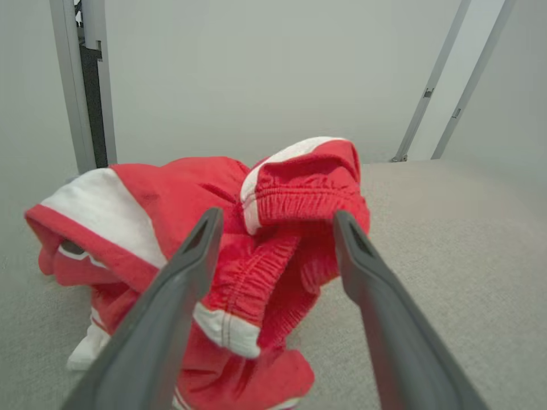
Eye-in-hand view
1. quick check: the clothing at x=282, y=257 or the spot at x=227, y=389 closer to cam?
clothing at x=282, y=257
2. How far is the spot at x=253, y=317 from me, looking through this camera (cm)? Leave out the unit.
11.5
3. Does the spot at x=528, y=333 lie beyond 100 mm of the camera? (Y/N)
Y
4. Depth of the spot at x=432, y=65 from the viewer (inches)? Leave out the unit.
39.7
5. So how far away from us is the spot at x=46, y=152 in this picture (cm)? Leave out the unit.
52.9
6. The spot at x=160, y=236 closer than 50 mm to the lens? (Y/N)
N
